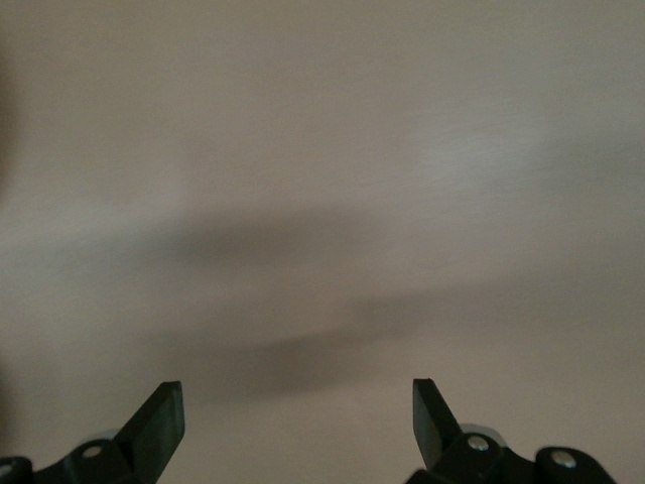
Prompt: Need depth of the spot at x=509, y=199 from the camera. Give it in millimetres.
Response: 231 millimetres.

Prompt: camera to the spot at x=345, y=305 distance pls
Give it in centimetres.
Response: 24.1 centimetres.

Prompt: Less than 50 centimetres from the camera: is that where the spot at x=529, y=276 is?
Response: Yes.

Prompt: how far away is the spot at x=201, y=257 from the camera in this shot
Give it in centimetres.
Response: 24.2 centimetres.

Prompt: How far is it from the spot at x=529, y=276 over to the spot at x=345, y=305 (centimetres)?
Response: 11.3 centimetres.

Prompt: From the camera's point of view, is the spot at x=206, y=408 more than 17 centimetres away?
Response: Yes.

